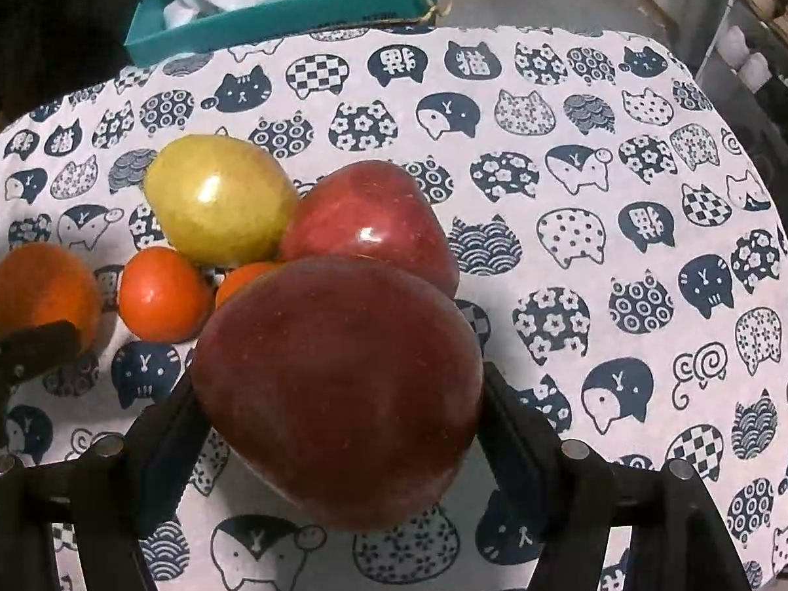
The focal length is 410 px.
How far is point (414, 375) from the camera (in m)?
0.080
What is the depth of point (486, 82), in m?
0.233
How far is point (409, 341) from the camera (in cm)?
8.3
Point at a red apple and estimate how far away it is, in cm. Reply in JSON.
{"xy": [339, 376], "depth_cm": 7.8}
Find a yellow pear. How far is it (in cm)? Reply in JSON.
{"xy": [223, 201], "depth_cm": 16.3}
